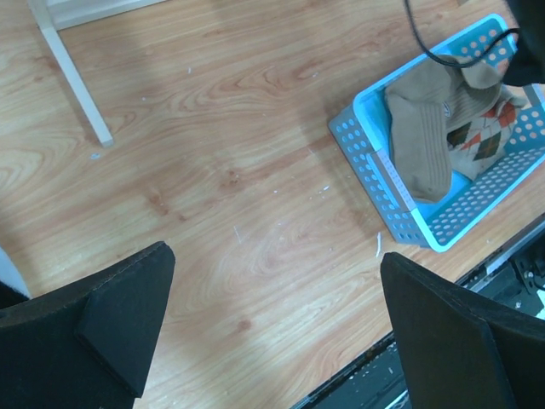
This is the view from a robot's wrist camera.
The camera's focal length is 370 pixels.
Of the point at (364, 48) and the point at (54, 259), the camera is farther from the point at (364, 48).
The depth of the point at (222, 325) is 16.3 inches.
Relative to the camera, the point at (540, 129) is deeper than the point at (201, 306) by 4.8 inches.
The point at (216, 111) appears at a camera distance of 17.3 inches.
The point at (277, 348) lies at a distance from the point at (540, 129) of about 19.3 inches.
